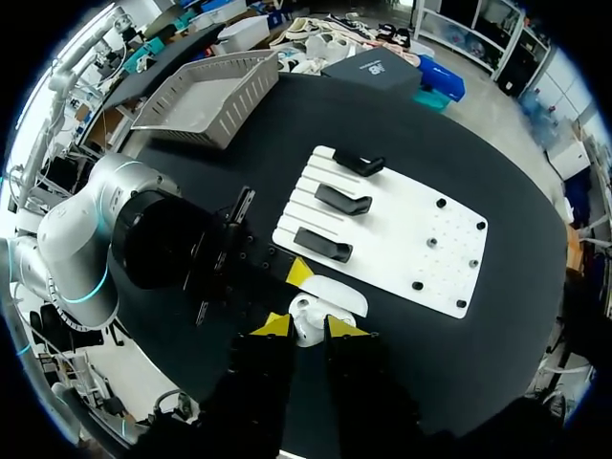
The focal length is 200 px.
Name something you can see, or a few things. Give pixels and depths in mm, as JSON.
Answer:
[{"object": "case", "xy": [308, 316], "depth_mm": 136}]

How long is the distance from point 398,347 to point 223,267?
0.785 feet

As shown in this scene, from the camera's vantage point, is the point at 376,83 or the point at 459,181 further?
the point at 376,83

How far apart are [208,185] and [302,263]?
25.9cm

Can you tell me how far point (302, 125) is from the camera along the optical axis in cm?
30.3

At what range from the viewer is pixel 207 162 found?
1.043 ft

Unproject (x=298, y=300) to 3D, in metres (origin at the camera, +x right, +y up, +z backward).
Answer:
(-0.008, -0.042, -0.137)

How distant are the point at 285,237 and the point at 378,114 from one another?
0.875 ft

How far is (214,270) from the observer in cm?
15.3

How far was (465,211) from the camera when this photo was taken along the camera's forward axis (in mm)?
234

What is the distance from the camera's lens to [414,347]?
223 millimetres

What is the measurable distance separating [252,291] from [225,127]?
28.7 cm

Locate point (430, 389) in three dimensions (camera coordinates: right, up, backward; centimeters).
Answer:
(18.6, -23.1, -20.4)

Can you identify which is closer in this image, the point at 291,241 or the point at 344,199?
the point at 344,199

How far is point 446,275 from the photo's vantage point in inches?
8.92

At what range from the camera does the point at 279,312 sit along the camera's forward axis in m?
0.144

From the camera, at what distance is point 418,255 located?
9.33 inches

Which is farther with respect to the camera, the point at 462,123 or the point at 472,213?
the point at 462,123
